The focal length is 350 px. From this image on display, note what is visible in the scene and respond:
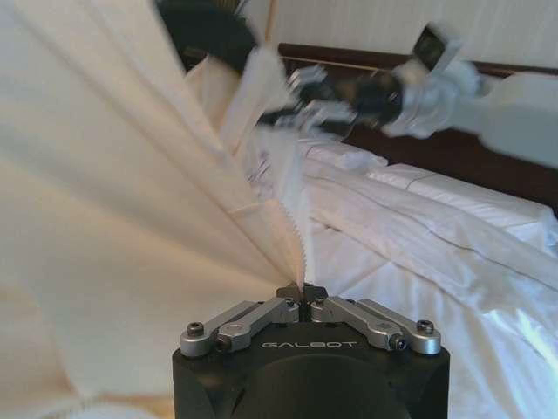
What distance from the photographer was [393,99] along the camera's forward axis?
1.337 feet

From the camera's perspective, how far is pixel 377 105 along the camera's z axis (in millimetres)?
404

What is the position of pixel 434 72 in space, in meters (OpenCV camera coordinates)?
(0.181, -0.166, 0.401)

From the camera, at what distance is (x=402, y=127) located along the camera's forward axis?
444 mm

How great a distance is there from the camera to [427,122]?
0.451 metres

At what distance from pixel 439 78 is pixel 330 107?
150 mm

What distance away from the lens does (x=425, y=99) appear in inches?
16.40

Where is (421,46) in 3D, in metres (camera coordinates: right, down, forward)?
(0.165, -0.195, 0.399)

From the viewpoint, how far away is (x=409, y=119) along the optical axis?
0.432 m

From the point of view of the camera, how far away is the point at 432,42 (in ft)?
1.257

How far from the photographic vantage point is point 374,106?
0.403 meters

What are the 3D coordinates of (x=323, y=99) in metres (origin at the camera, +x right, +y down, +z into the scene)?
(0.047, -0.127, 0.381)

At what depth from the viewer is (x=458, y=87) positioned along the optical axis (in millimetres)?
428
